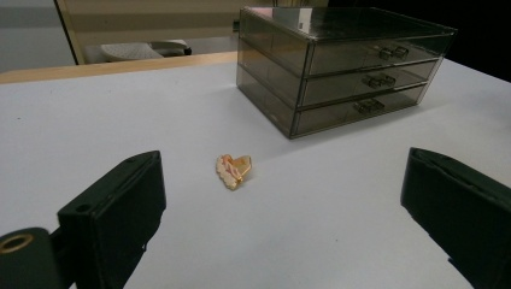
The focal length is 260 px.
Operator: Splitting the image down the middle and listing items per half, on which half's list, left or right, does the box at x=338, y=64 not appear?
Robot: left
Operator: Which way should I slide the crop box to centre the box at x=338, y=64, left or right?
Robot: right
